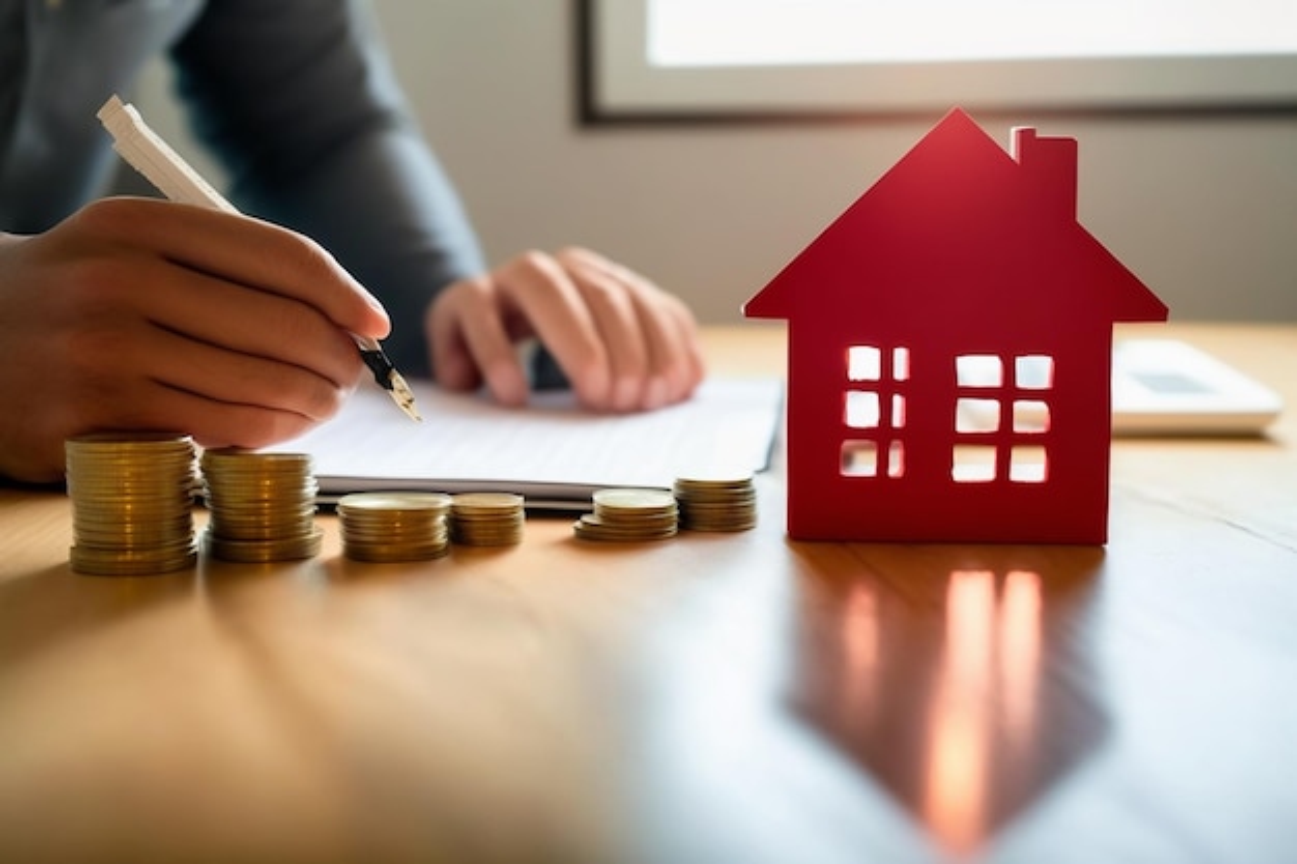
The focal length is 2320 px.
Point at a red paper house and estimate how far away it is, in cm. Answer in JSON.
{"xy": [956, 351], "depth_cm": 59.0}
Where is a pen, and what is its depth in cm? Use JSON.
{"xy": [204, 195], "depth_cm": 62.6}
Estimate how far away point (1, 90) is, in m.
0.95
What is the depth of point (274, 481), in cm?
57.7
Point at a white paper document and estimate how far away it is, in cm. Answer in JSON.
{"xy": [541, 442], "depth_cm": 73.5}
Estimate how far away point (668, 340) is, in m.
0.85
